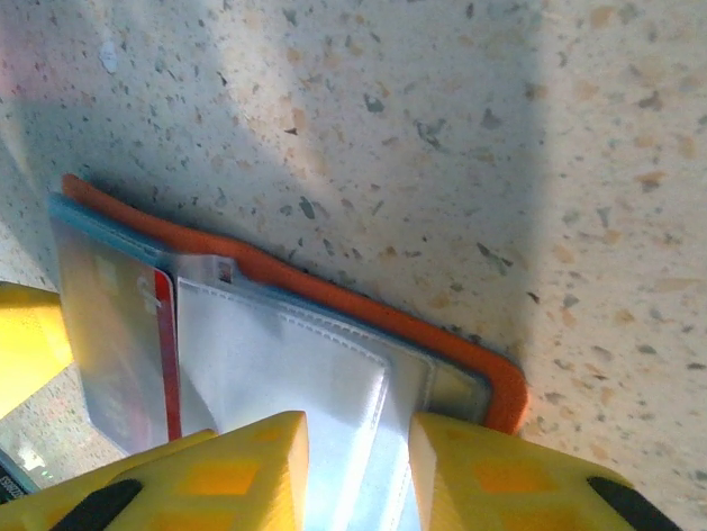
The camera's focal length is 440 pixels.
(1) Who's closer to the camera, the spot at column 154, row 93 or the spot at column 415, row 390?
[A] the spot at column 415, row 390
[B] the spot at column 154, row 93
Solution: [A] the spot at column 415, row 390
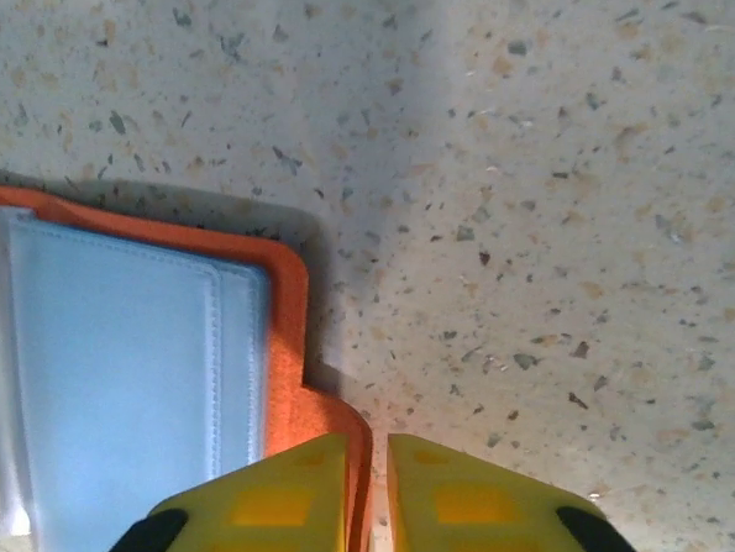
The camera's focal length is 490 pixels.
(2) Who's closer to the camera, the spot at column 204, row 419 or the spot at column 400, row 467?
[A] the spot at column 400, row 467
[B] the spot at column 204, row 419
Solution: [A] the spot at column 400, row 467
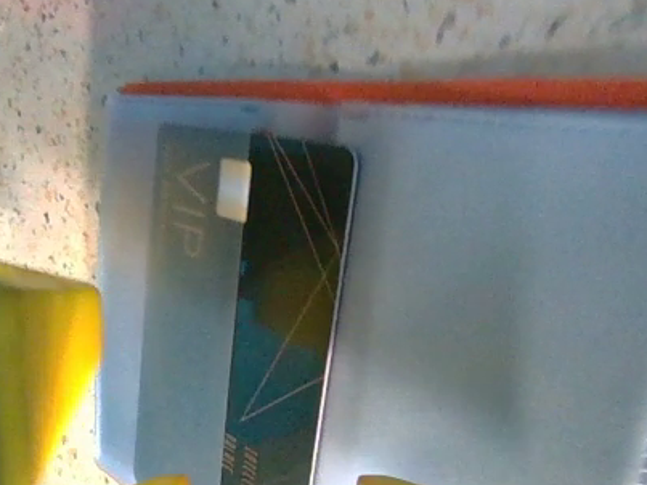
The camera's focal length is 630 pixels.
(3) Who's closer to the camera, the spot at column 246, row 254 or the spot at column 609, row 235?
[A] the spot at column 246, row 254
[B] the spot at column 609, row 235
Solution: [B] the spot at column 609, row 235
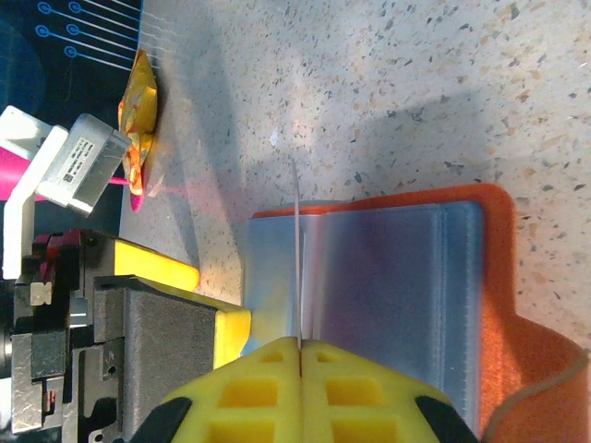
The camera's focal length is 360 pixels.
(4) Who's closer to the camera, the spot at column 342, row 326 or the spot at column 251, row 295?
[A] the spot at column 342, row 326
[B] the spot at column 251, row 295
Solution: [A] the spot at column 342, row 326
